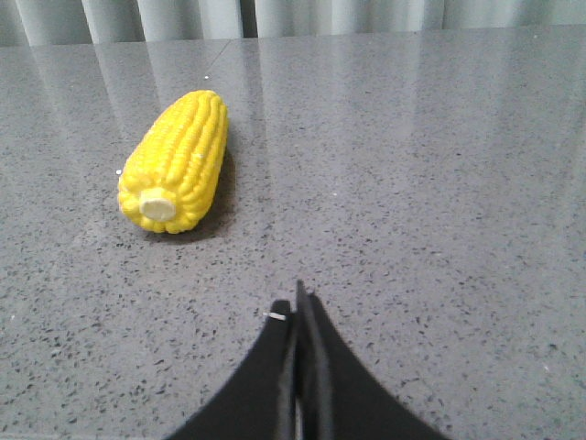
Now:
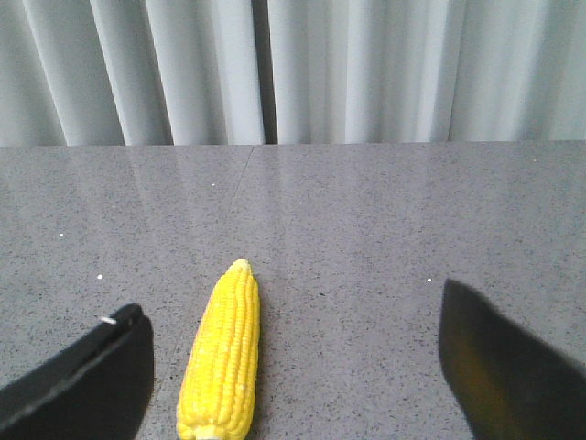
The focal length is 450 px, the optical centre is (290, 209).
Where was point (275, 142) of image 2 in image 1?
[254, 36]
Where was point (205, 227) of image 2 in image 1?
[173, 90]
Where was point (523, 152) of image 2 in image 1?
[522, 32]
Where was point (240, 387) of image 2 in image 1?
[196, 155]
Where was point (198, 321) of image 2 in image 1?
hidden
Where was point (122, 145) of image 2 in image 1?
[88, 43]
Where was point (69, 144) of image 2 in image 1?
[31, 44]
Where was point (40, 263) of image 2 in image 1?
out of view
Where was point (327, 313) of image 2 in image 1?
[307, 140]
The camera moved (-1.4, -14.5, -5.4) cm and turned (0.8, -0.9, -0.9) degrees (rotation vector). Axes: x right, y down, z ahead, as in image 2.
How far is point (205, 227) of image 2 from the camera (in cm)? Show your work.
Match in image 1: (173, 90)
Lens distortion: small
With the camera's turn undone = (173, 90) rotated by (-0.8, 0.9, 0.9) degrees = (183, 95)
Disparity in y = 95 - 227 = -132 px
Pixels from centre = 95 - 209 = -114 px
Depth = (focal length · move down - pixels from centre · move ahead) / disparity = (450 · (-14.5) - (-114) · (-5.4)) / (-132) = (-6525 - 615.6) / (-132) = -7140.6 / (-132) = 54.1 cm
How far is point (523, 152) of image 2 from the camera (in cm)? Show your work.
Match in image 1: (522, 32)
Lens distortion: small
With the camera's turn undone = (522, 32) rotated by (-0.8, 0.9, 0.9) degrees = (532, 42)
Disparity in y = 42 - 152 = -110 px
Pixels from centre = 42 - 209 = -167 px
Depth = (focal length · move down - pixels from centre · move ahead) / disparity = (450 · (-14.5) - (-167) · (-5.4)) / (-110) = (-6525 - 901.8) / (-110) = -7426.8 / (-110) = 67.5 cm
